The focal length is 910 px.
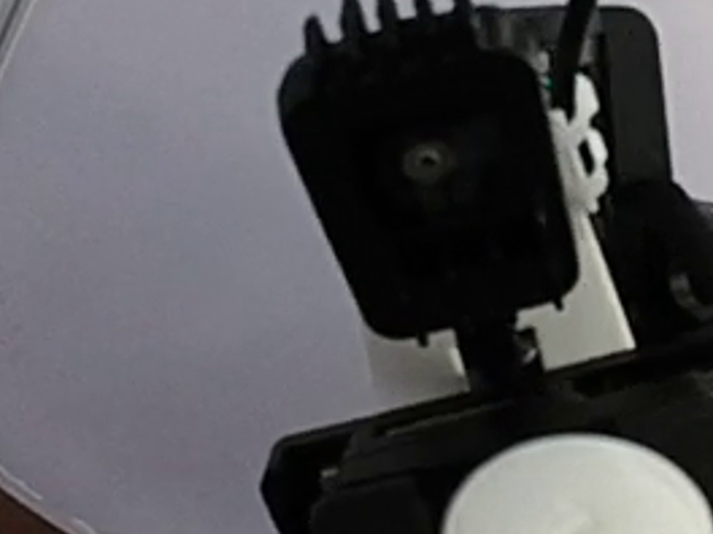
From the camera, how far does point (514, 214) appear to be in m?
0.132

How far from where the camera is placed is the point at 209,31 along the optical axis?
692 millimetres

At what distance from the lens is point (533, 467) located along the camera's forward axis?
0.204 ft

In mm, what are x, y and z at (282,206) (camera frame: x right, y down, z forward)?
(-56, -45, 679)

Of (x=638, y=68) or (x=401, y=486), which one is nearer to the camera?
(x=401, y=486)

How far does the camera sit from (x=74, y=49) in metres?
0.724

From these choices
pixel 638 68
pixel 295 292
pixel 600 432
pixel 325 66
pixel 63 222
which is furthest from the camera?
pixel 63 222

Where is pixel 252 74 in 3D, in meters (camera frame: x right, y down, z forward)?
(-0.082, -0.144, 0.683)

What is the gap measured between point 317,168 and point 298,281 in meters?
0.554

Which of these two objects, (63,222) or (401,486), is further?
(63,222)

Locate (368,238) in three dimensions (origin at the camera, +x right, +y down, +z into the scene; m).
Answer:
(0.002, -0.004, 0.133)

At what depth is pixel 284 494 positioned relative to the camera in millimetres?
174

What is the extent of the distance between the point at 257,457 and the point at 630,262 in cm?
49.3

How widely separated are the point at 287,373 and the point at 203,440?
91mm

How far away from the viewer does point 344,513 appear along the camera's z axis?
0.149 metres

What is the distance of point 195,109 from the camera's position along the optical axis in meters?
0.696

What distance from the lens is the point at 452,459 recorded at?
15.3 cm

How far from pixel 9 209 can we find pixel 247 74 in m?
0.241

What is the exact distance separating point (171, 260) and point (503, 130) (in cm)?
60.4

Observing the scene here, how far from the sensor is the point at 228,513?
27.50 inches

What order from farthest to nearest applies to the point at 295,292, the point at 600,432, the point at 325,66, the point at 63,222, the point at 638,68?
the point at 63,222
the point at 295,292
the point at 638,68
the point at 600,432
the point at 325,66

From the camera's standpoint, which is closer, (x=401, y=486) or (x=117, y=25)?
(x=401, y=486)

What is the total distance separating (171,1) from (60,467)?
0.390 metres
